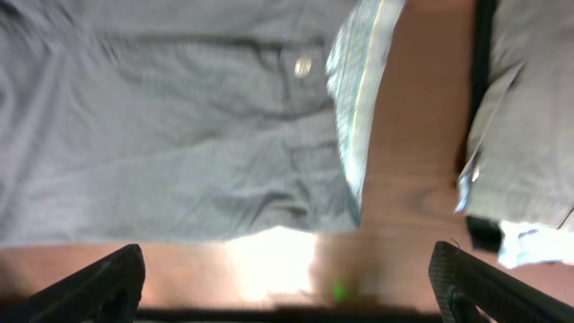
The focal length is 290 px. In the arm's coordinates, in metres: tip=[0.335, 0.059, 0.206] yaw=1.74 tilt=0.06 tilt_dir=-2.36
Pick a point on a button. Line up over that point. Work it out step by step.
Button: at (303, 62)
Spot straight below the gripper: (293, 114)
Offset right in the image ~ 0.009 m
Offset up in the image ~ 0.051 m
Image right, in the arm's axes = (cos(yaw), sin(yaw)) = (cos(1.74), sin(1.74)) = (-0.168, 0.986)
Image up, in the arm's axes = (-sin(yaw), cos(yaw)) = (-0.986, -0.168)
Move = offset right * image right + offset up * image up = 0.009 * (-0.168, 0.986) + 0.051 * (-0.986, -0.168) = (-0.052, 0.000) m
New position = tip + move = (0.335, 0.059) + (-0.052, 0.000) = (0.283, 0.059) m
Length of the move = sqrt((-0.052)**2 + 0.000**2) = 0.052 m
Lined up before moving (within 0.02 m)? 0.052 >= 0.02, so no
